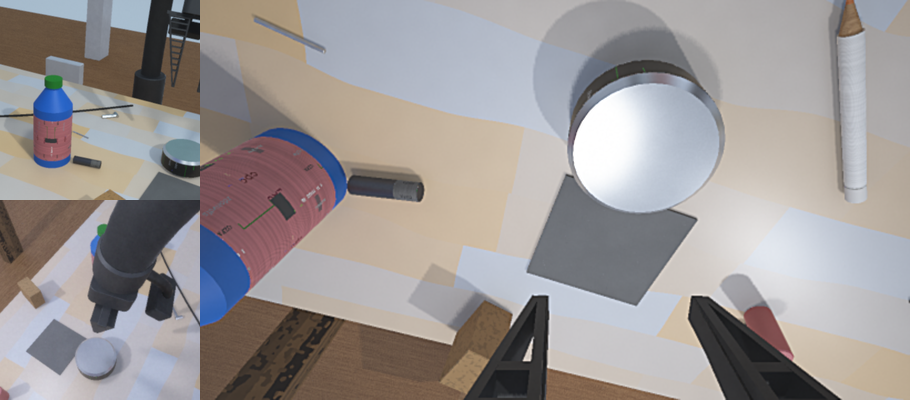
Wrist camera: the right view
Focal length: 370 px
Question: At what distance from the camera does the can at pixel (644, 136) appear (mm)? A rough figure will do.
Answer: approximately 195 millimeters

Question: Can you tell if the marker at pixel (853, 103) is closer to the camera than the battery at pixel (385, 188)?
Answer: yep

Question: The can at pixel (644, 136) from the marker at pixel (853, 103), distance (mm)? A rough figure will do.
Answer: approximately 116 millimeters

Question: Of the surface at (687, 143) and the box at pixel (475, 346), is the latter farther from the camera?
Answer: yep

